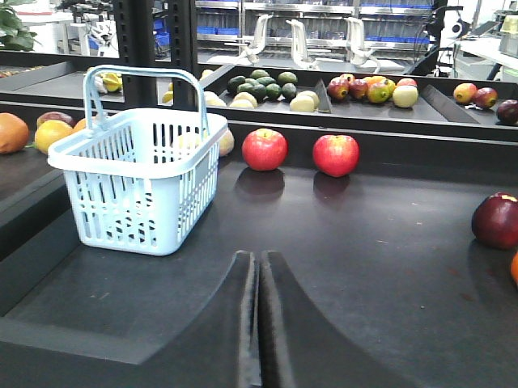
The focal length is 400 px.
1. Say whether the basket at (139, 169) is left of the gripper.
Yes
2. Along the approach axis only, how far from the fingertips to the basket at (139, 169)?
36.5 centimeters
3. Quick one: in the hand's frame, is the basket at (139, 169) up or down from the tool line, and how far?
Down by 9.1 centimeters
